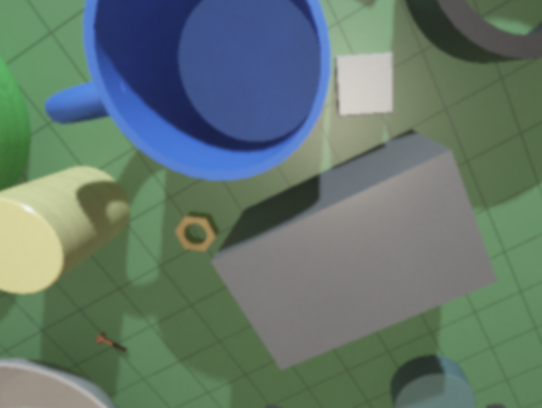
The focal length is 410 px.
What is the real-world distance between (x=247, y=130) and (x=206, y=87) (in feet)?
0.093

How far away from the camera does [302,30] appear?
0.207 metres

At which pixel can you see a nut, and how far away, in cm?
(190, 237), 24.4 cm

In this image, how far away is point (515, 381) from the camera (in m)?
0.249

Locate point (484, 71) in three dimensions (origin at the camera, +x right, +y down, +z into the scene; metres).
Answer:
(0.109, -0.067, 0.203)

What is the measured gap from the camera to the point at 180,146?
6.61 inches

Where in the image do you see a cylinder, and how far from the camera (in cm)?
(432, 396), 23.6 cm

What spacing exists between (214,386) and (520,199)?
23.0cm

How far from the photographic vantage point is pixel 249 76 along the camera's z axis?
8.50 inches

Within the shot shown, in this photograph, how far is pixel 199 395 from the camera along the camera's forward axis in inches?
11.05

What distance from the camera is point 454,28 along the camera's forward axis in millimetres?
160

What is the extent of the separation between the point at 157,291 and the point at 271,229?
124 mm

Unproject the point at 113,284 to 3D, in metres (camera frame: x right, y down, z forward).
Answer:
(-0.095, 0.051, 0.263)

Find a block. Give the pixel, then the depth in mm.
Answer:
[354, 249], 160 mm

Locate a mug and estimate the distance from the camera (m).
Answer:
(202, 47), 0.215 m

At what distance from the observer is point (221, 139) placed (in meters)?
0.210

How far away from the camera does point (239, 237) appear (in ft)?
0.599
